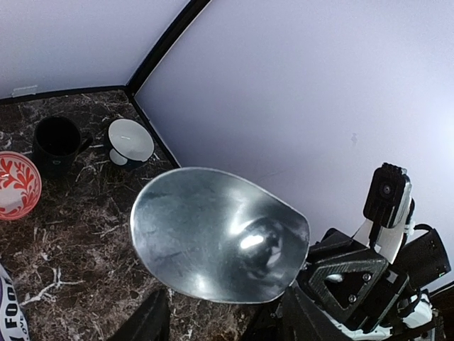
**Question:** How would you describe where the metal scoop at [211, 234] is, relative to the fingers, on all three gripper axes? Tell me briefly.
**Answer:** 0.3 in to the left, 0.6 in up and 1.1 in forward in the hand's frame.

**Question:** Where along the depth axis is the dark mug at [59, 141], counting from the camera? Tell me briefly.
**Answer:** 15.3 in, roughly.

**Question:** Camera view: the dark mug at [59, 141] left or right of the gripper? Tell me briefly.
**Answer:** Left, as far as I can tell.

